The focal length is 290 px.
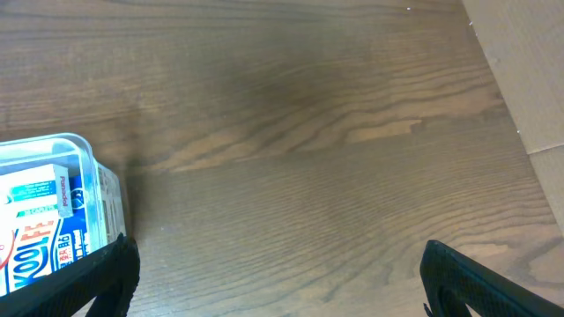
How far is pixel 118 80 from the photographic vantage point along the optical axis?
1.166ft

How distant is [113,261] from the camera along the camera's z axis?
3.19 inches

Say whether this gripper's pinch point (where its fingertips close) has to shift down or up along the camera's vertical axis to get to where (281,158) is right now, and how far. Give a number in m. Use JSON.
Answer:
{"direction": "up", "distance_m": 0.034}

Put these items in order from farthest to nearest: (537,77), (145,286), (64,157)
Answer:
(537,77), (145,286), (64,157)

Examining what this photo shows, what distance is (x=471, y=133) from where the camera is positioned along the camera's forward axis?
0.419 meters

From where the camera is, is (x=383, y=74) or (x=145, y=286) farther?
(x=383, y=74)

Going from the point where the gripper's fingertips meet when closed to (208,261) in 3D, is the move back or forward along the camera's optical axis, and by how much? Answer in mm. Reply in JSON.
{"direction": "forward", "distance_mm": 224}

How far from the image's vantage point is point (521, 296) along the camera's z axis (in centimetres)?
6.1

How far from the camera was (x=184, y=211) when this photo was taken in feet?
1.077

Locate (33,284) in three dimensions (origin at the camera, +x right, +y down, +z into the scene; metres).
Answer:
(-0.054, 0.028, 0.062)

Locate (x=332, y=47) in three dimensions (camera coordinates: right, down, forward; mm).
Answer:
(79, -162, 419)

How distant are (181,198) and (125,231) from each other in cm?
6.8

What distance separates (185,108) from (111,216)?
0.505 feet

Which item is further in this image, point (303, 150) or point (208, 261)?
point (303, 150)

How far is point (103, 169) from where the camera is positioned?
0.272 metres

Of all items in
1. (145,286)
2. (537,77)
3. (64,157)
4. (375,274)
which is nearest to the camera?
(64,157)

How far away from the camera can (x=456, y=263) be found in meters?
0.078

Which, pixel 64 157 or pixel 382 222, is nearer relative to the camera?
pixel 64 157

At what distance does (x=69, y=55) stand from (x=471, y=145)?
21.96 inches

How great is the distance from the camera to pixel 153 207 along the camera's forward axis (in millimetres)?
324

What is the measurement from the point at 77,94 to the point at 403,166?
1.393 feet

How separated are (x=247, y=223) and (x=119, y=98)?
0.720 ft

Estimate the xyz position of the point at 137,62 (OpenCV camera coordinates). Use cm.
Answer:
(-18.3, -12.1, 36.5)

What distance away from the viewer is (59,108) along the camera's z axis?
13.19 inches

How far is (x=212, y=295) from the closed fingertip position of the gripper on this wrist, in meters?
0.256

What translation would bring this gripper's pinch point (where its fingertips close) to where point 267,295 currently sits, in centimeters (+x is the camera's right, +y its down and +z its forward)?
(-1.3, 12.0, 22.5)

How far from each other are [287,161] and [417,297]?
0.228 m
